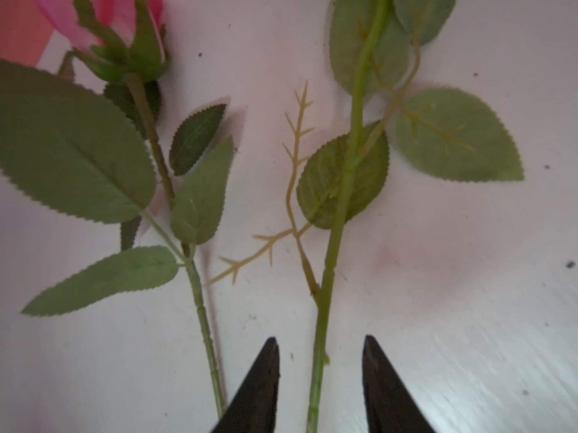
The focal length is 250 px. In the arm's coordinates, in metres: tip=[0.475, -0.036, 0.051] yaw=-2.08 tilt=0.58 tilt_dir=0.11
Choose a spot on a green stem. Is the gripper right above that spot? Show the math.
Green stem: pixel (331, 263)
Where the gripper would land: (336, 314)
Gap right in the picture: about -0.002 m
Gap up in the picture: about 0.025 m
Picture right, in the arm's axes = (cos(yaw), sin(yaw)) = (cos(-2.08), sin(-2.08)) = (-0.487, -0.873)
Picture up, in the arm's axes = (-sin(yaw), cos(yaw)) = (0.873, -0.487)
Move = gap right * picture right + gap up * picture up = -0.002 * (-0.487, -0.873) + 0.025 * (0.873, -0.487) = (0.023, -0.010) m
Goal = tip + move = (0.475, -0.036) + (0.023, -0.010) = (0.498, -0.046) m
Length of the move = sqrt(0.023^2 + (-0.010)^2) = 0.025 m
Lined up (within 0.02 m)? 0.025 >= 0.02, so no
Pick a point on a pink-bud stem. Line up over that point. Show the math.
Pink-bud stem: pixel (199, 294)
Where the gripper would land: (336, 314)
Gap right in the picture: about -0.079 m
Gap up in the picture: about 0.004 m
Picture right, in the arm's axes = (cos(yaw), sin(yaw)) = (cos(-2.08), sin(-2.08)) = (-0.487, -0.873)
Picture up, in the arm's axes = (-sin(yaw), cos(yaw)) = (0.873, -0.487)
Move = gap right * picture right + gap up * picture up = -0.079 * (-0.487, -0.873) + 0.004 * (0.873, -0.487) = (0.042, 0.067) m
Goal = tip + move = (0.475, -0.036) + (0.042, 0.067) = (0.517, 0.031) m
Length of the move = sqrt(0.042^2 + 0.067^2) = 0.079 m
Lined up already (within 0.02 m)? 0.079 >= 0.02, so no
